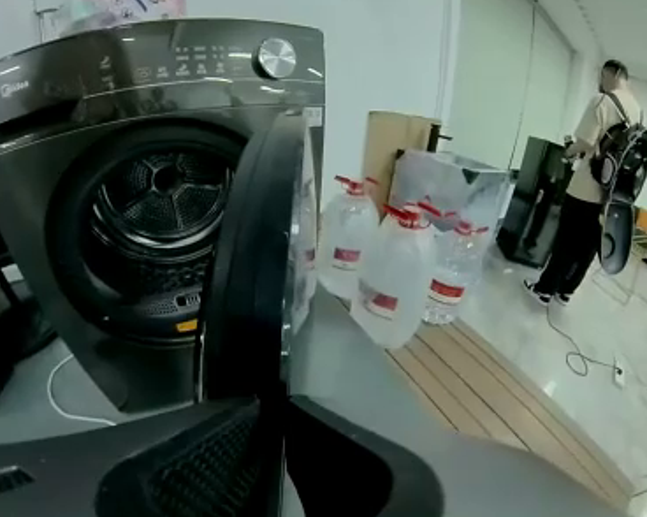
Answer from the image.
**I need to know which is nearer the camera, the washing machine at (143, 88) or the spot at (174, 247).**
Should be the washing machine at (143, 88).

**Which is further off, the spot at (399, 34) or the spot at (50, 190)?**
The spot at (399, 34) is deeper.

**How much distance separates the camera from the spot at (143, 196)?**
The spot at (143, 196) sits about 73.4 cm away.

**Tell me the distance between the camera and the spot at (57, 95).**
21.1 cm, roughly.

